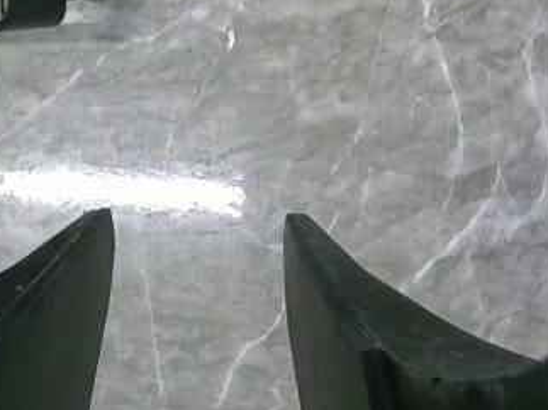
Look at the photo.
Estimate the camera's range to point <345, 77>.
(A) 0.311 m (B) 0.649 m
(A)
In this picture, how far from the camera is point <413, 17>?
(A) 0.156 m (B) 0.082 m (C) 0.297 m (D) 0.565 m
(C)
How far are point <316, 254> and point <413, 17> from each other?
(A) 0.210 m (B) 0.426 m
(A)
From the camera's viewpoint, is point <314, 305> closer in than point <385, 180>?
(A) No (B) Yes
(B)
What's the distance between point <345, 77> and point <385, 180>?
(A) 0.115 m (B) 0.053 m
(B)
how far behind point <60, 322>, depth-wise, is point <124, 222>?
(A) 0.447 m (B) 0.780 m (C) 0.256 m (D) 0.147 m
(C)
